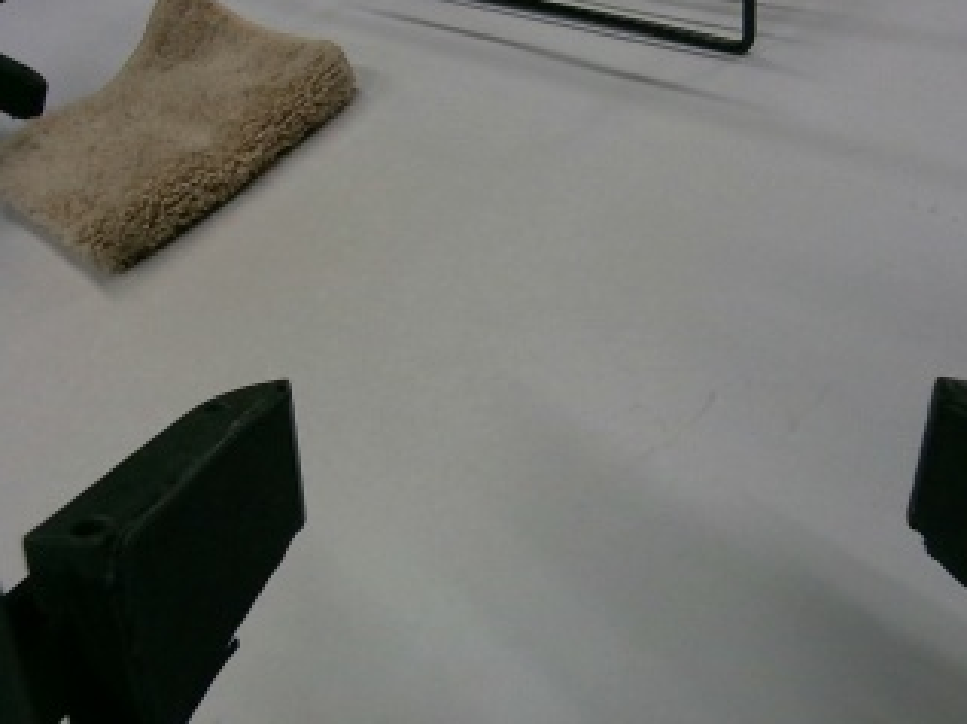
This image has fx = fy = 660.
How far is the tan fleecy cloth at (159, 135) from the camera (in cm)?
27.2
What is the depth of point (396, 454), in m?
0.164
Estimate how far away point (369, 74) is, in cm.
29.4
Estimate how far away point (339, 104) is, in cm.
27.5
